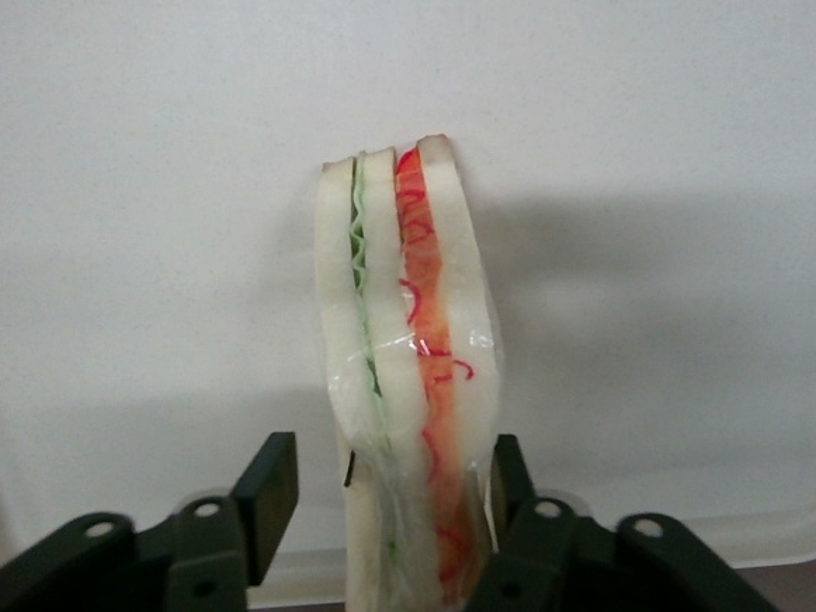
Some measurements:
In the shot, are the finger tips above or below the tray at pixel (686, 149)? The finger tips appear below the tray at pixel (686, 149) in the shot.
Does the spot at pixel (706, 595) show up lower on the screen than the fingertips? Yes.
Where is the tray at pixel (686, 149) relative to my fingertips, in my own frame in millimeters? Approximately 102 millimetres to the right, 94 millimetres up and 47 millimetres forward.
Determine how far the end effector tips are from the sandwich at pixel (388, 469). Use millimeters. My estimate: 27 millimetres.
